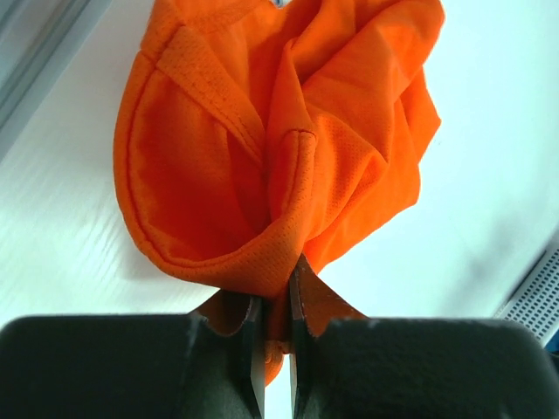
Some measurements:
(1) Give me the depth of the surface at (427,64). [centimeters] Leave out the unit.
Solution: 26.9
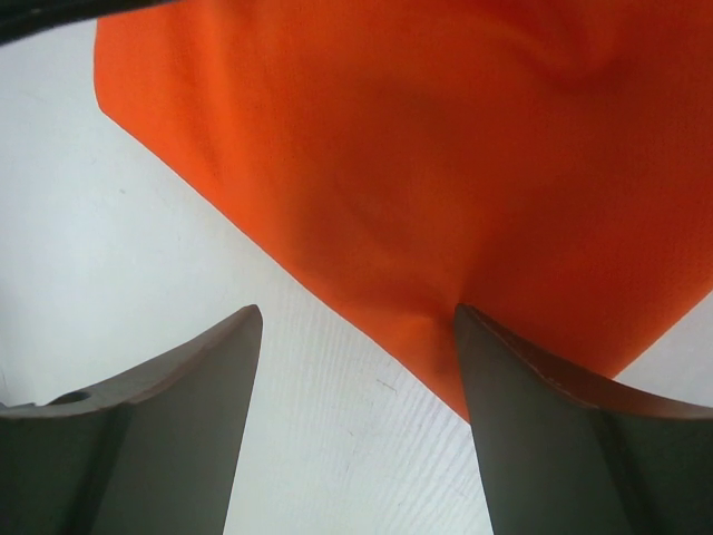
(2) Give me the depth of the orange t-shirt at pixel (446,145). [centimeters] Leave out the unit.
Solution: 13.4
